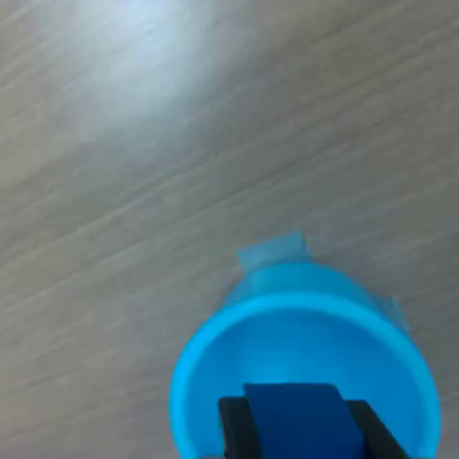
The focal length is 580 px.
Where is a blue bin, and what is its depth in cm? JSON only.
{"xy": [297, 322], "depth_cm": 28.5}
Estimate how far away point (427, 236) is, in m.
0.270
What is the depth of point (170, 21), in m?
0.272
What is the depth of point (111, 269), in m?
0.305
